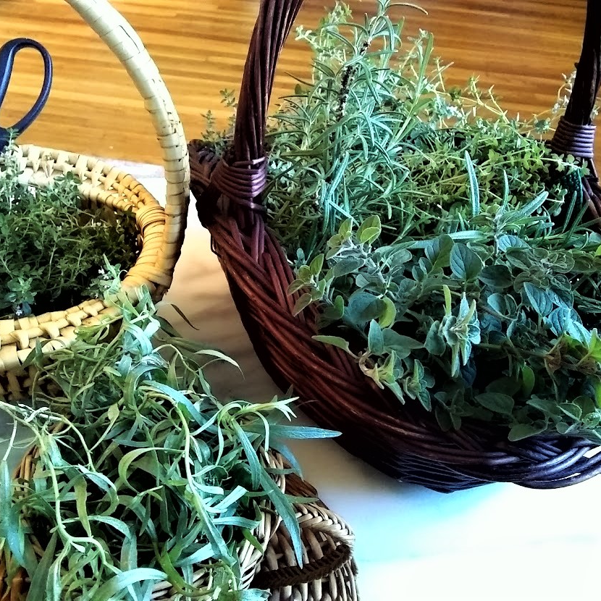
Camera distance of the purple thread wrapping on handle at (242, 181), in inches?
21.3
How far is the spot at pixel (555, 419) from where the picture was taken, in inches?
18.1
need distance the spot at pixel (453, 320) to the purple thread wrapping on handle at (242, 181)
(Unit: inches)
6.4
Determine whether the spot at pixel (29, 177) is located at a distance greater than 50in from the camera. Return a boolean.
false
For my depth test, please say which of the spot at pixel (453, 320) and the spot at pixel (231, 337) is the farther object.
spot at pixel (231, 337)
